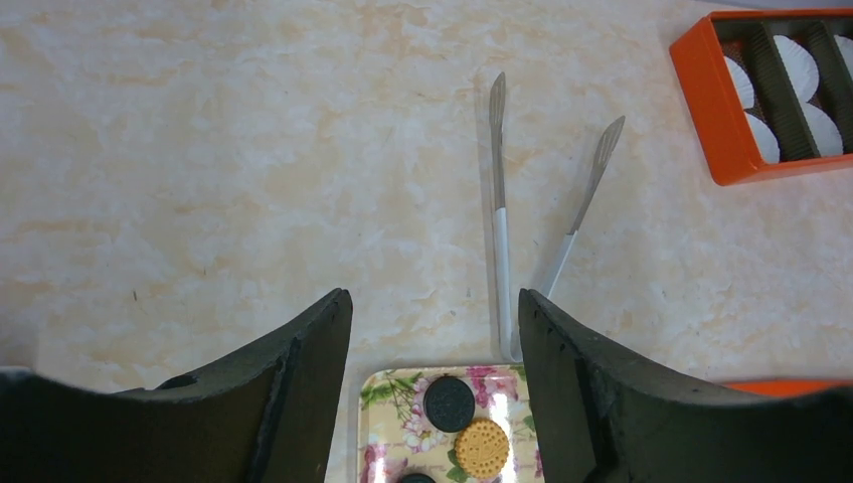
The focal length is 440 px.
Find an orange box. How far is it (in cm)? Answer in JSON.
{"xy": [735, 161], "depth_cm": 49.4}
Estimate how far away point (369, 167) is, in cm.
43.2
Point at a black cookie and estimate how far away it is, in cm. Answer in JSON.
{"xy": [449, 397], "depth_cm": 38.3}
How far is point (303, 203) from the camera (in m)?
0.409
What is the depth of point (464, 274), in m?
0.428
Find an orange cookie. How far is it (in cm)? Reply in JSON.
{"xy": [481, 442], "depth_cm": 38.2}
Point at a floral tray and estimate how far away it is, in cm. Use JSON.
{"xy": [403, 448], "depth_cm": 37.5}
